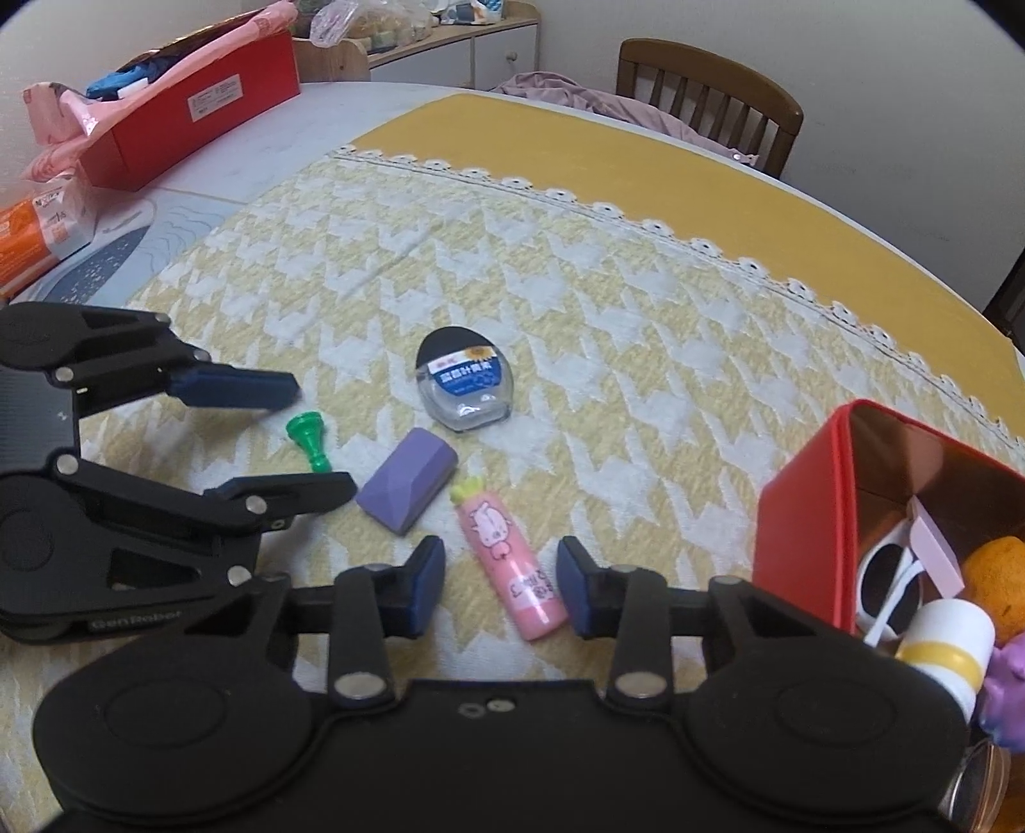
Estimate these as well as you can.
Compute the depth of the red tin in camera coordinates. The range from the camera to the red tin is 0.134 m.
Edge to edge, how wide is the pink tube? The estimated width of the pink tube is 0.018 m.
How much distance lies between the pink tube located at [508, 568] and the long red box located at [191, 108], point to point? The distance of the pink tube from the long red box is about 0.606 m.
